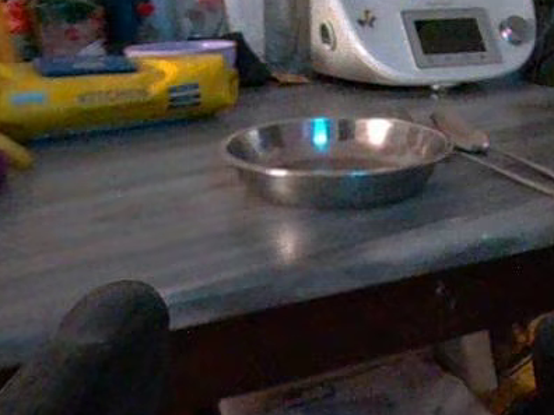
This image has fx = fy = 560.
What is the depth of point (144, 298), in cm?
9.1
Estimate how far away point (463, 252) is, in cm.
30.6
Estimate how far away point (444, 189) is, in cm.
37.8
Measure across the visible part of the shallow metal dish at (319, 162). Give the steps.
True size ≈ 12.7 cm
Opposite edges: (230, 162), (437, 162)
Size in pixels = 437 − 230 = 207 px
